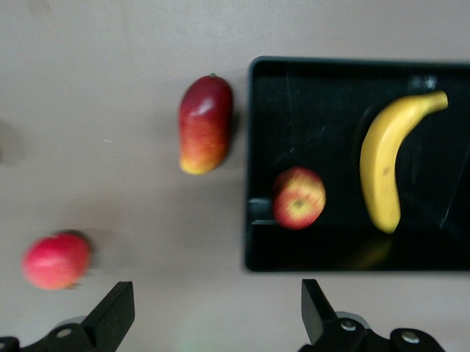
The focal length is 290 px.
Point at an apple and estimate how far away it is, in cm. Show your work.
Position in the image: (299, 199)
Endpoints: (298, 230), (300, 167)
Apparent size = √((300 - 298)² + (230 - 167)²) = 63 px
Real size ≈ 7.9 cm
Depth = focal length · real size / apparent size = 290 · 7.9 / 63 = 36.4 cm
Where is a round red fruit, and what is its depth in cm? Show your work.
Position in the image: (56, 259)
Endpoints: (49, 236), (66, 287)
Apparent size = √((66 - 49)² + (287 - 236)²) = 54 px
Real size ≈ 7.7 cm
Depth = focal length · real size / apparent size = 290 · 7.7 / 54 = 41.4 cm
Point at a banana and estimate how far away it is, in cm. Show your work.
Position in the image: (383, 169)
Endpoints: (368, 212), (417, 95)
Apparent size = √((417 - 368)² + (212 - 95)²) = 127 px
Real size ≈ 16.3 cm
Depth = focal length · real size / apparent size = 290 · 16.3 / 127 = 37.2 cm
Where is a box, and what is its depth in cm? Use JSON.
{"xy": [308, 110], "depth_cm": 36.8}
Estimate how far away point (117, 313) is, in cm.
13.0
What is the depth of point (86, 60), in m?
0.340
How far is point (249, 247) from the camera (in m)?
0.370
